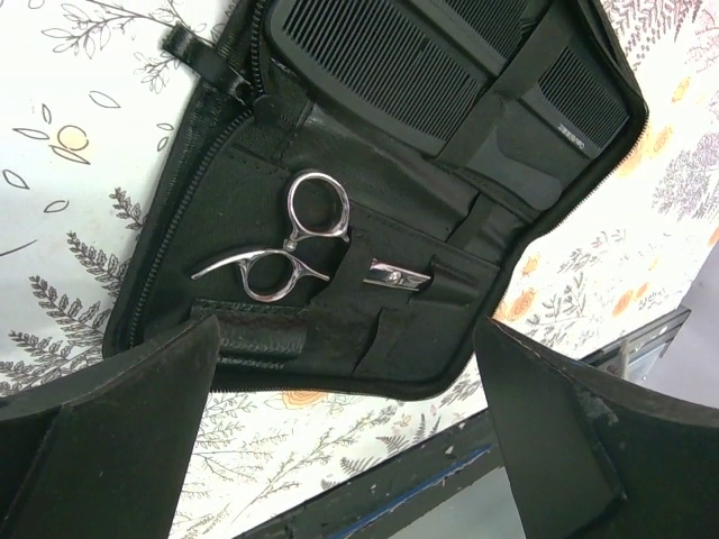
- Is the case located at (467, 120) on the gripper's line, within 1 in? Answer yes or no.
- no
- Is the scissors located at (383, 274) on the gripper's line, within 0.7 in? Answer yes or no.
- no
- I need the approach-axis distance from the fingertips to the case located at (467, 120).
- 8.7 cm
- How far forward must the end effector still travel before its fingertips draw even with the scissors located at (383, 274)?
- 5.4 cm
